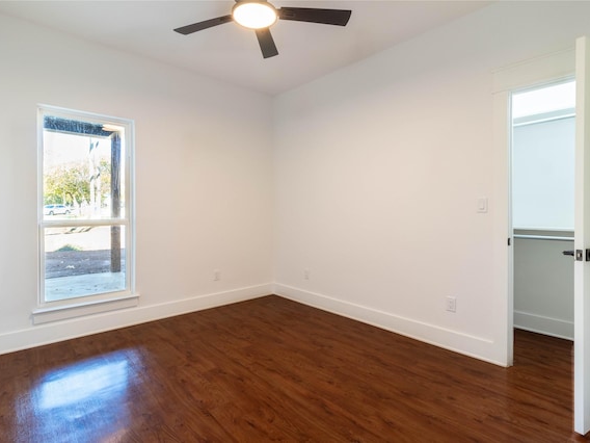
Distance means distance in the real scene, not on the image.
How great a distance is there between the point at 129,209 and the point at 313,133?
2286 mm

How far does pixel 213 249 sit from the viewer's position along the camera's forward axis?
4.06 m

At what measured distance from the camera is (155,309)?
11.7 feet

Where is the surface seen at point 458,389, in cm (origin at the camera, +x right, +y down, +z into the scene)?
(108, 111, 224)

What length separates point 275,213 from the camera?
4.69 metres

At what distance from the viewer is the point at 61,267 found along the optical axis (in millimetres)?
3069

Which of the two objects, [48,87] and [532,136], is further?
[532,136]

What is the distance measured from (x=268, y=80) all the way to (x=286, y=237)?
2.01m

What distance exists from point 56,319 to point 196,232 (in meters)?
1.58

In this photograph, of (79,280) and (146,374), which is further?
(79,280)

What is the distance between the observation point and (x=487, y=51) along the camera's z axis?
8.75 feet

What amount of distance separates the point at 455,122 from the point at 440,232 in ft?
3.09

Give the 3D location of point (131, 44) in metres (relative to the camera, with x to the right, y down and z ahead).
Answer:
(-1.58, -1.70, 3.15)

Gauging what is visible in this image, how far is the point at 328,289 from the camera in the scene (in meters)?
3.98

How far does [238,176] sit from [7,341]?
2.81 meters

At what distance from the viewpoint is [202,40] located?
10.0 ft

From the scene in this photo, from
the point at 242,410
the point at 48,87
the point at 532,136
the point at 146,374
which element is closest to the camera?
the point at 242,410

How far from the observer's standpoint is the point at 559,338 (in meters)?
3.11

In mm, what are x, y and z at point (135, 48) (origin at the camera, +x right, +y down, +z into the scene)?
(-1577, -1708, 3239)

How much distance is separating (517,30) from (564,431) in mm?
2621

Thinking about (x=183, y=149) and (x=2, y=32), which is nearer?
(x=2, y=32)

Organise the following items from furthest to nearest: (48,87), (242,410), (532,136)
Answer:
1. (532,136)
2. (48,87)
3. (242,410)

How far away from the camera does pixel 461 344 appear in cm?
283
